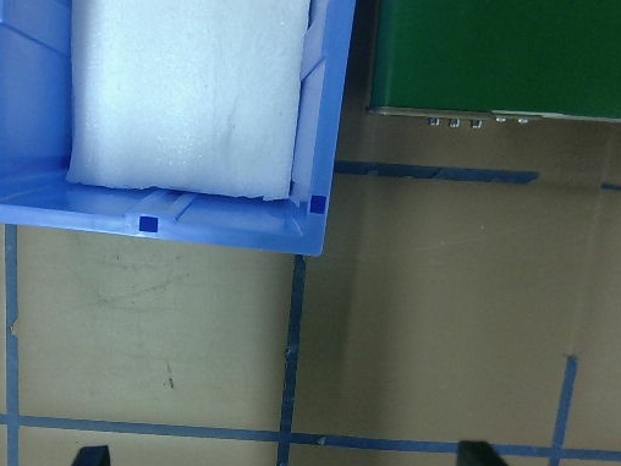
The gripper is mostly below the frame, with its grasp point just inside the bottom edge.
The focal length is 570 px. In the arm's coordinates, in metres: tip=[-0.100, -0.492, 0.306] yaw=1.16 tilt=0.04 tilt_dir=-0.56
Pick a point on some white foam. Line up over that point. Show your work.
White foam: at (187, 45)
Where the gripper would land: (255, 269)
Error right in the image ≈ -0.047 m
Error up in the image ≈ 0.170 m
Image right, in the arm's axes = (cos(yaw), sin(yaw)) = (cos(1.16), sin(1.16)) = (0.399, 0.917)
Image up, in the arm's axes = (-sin(yaw), cos(yaw)) = (-0.917, 0.399)
Move = error right · image right + error up · image up = -0.047 · (0.399, 0.917) + 0.170 · (-0.917, 0.399) = (-0.175, 0.025) m
New position = tip + move = (-0.100, -0.492) + (-0.175, 0.025) = (-0.275, -0.467) m
Length of the move = √((-0.175)² + 0.025²) = 0.177 m
Lined up already (within 0.02 m)? 0.177 ≥ 0.02, so no
